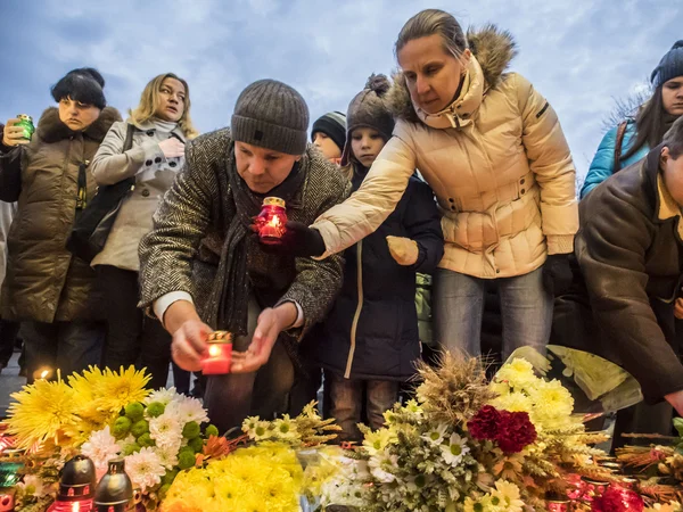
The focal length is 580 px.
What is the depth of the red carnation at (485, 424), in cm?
119.9
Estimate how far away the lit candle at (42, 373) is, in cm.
154.2
